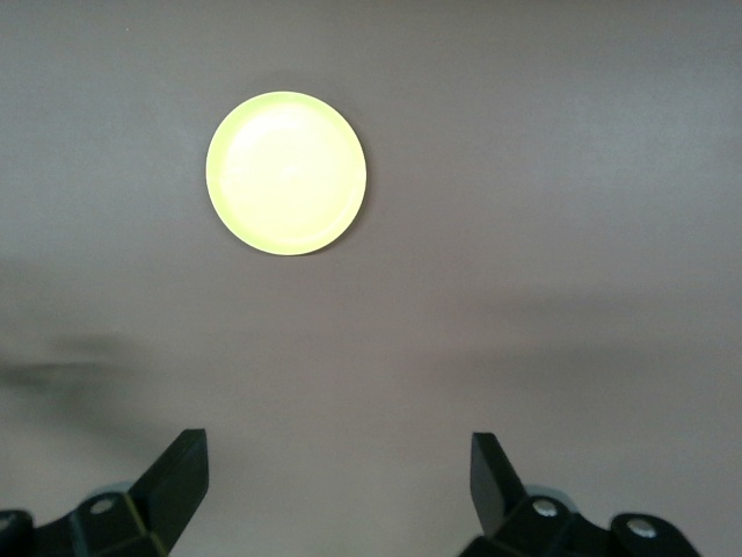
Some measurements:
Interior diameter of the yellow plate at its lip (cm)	16.8 centimetres
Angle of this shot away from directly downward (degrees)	9°
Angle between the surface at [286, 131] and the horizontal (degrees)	3°
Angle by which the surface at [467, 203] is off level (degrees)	0°
